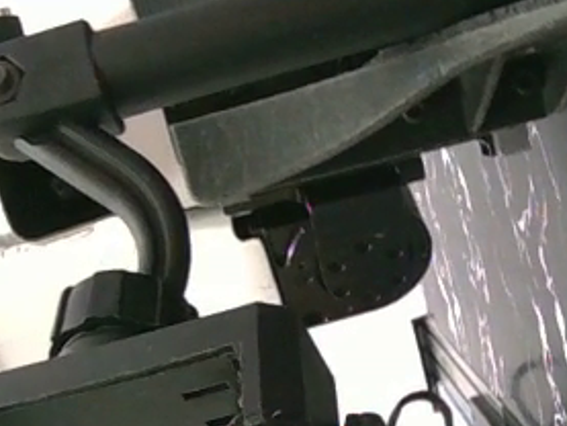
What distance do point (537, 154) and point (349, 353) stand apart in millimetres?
528

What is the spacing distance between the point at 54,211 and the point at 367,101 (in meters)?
0.087

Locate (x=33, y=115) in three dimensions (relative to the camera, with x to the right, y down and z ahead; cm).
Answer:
(-4.8, -1.8, 17.9)

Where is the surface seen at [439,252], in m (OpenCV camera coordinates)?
(0.107, 0.028, 0.604)

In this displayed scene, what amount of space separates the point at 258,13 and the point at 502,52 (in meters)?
0.050

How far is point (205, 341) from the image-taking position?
0.471 ft

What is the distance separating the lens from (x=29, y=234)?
9.07 inches

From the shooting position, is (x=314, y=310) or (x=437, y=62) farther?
(x=314, y=310)

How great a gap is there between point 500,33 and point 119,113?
0.254ft

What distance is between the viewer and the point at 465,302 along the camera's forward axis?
0.549 m

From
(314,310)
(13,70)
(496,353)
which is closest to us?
(13,70)

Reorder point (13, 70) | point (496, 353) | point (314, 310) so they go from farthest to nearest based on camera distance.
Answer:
point (496, 353)
point (314, 310)
point (13, 70)

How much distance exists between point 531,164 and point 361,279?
0.079 m

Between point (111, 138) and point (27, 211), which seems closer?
point (111, 138)

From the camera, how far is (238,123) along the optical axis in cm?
21.9

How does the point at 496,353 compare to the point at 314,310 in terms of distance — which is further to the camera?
the point at 496,353

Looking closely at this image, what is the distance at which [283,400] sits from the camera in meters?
0.130

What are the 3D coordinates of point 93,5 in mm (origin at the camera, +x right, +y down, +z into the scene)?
(-158, -173, 793)

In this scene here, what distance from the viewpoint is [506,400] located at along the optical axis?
1.652 feet

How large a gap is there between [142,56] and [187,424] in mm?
73

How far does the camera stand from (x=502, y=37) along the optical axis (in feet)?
0.583

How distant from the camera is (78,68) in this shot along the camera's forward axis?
0.588ft

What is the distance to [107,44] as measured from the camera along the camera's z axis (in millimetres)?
183
